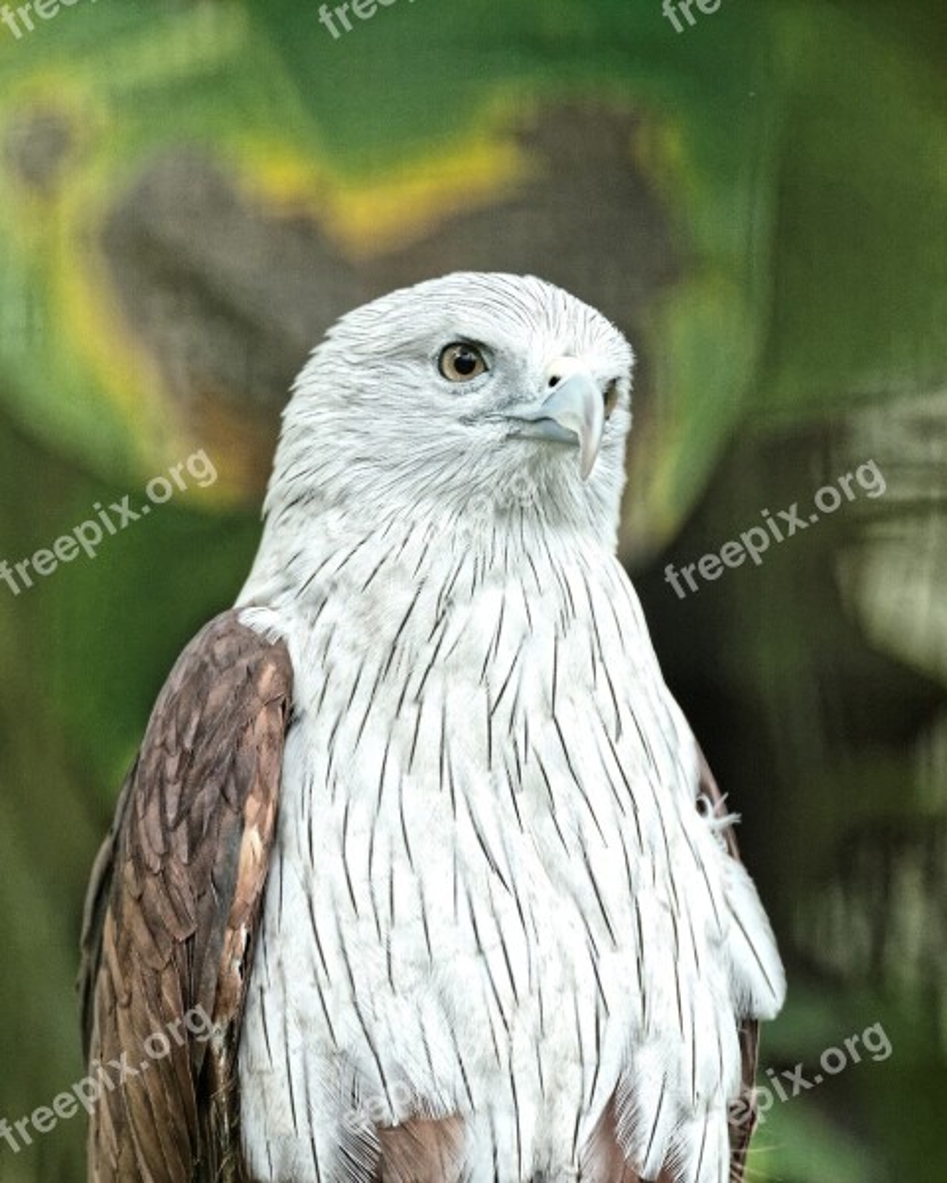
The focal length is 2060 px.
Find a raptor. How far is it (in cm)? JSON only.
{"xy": [431, 803], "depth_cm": 37.9}
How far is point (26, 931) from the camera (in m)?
0.472
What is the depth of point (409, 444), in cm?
39.4
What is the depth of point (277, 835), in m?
0.381
